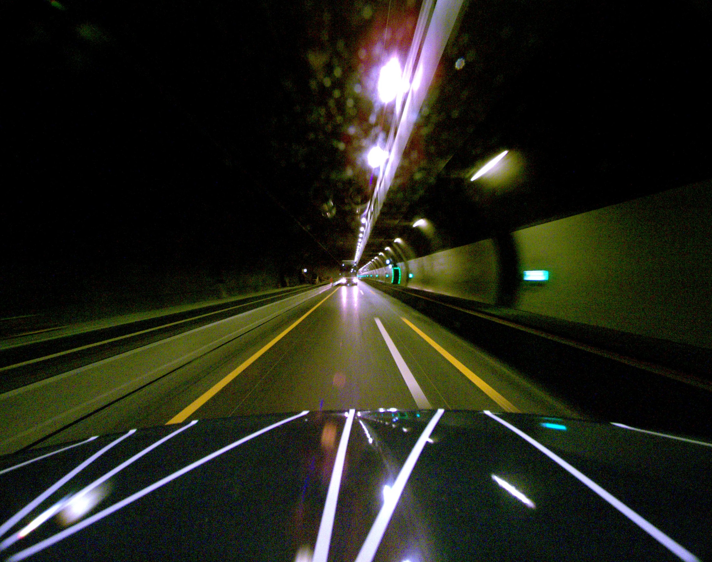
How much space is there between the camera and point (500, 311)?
1075 centimetres

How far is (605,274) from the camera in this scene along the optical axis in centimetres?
667

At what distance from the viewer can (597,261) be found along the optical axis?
688cm

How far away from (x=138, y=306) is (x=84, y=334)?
435 cm

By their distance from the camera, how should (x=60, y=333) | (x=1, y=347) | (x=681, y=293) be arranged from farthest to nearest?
(x=60, y=333), (x=1, y=347), (x=681, y=293)

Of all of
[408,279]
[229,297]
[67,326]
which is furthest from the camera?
[408,279]

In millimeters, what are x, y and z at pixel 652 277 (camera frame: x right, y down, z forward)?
(6288, -82, 5644)

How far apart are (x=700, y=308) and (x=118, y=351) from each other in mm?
12292

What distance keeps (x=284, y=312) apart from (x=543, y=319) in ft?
31.3

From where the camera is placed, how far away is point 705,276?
4800 millimetres

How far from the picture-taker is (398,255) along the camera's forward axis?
33.2m

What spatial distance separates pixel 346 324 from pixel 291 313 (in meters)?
3.90

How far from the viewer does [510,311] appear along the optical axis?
1039cm

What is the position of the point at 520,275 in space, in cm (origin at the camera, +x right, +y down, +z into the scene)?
(626, -20, 1004)

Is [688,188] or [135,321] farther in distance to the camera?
[135,321]

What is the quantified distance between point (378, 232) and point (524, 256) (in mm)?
13340

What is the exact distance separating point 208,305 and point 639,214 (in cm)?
1851

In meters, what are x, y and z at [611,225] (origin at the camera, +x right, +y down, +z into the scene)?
(6.07, -1.32, 6.30)

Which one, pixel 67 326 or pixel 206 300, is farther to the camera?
pixel 206 300

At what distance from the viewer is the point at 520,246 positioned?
981cm

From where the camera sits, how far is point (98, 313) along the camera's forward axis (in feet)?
34.2

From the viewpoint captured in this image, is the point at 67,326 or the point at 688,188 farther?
the point at 67,326

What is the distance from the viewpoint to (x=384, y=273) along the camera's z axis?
55.5 metres
